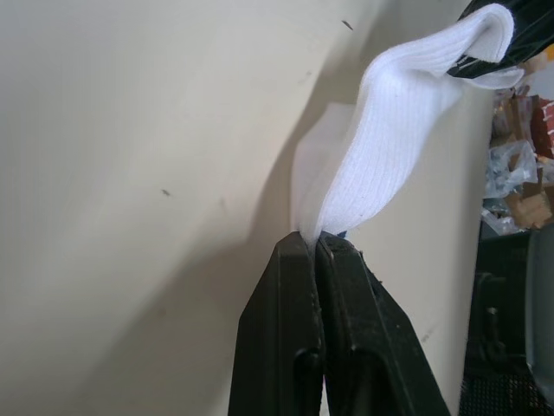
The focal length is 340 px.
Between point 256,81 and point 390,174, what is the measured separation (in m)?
0.053

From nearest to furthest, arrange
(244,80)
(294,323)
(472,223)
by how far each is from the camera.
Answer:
(294,323) < (244,80) < (472,223)

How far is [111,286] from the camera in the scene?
0.246ft

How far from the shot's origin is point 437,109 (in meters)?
0.144

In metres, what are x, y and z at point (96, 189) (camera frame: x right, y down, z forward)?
(-0.041, -0.004, 0.077)

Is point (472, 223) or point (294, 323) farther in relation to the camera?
point (472, 223)

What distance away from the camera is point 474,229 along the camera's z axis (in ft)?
0.738

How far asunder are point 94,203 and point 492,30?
0.442ft

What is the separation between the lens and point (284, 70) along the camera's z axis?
0.124 metres

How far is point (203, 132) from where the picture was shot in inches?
3.82

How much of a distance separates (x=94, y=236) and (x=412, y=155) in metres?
0.101

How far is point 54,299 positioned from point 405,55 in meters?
0.120

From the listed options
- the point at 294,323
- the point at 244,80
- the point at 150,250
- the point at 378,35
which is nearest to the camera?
the point at 294,323

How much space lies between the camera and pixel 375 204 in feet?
0.344

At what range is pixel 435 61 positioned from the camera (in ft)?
0.389

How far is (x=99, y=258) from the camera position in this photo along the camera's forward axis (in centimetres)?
7.4

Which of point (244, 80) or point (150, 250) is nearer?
point (150, 250)

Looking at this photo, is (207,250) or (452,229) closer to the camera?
(207,250)

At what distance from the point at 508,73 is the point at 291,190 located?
0.112 metres

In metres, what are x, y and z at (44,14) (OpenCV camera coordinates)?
(-0.052, -0.043, 0.076)

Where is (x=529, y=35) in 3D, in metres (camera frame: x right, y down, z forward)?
(0.099, -0.067, 0.133)

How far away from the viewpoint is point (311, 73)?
0.133m

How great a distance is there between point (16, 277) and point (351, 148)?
87 millimetres
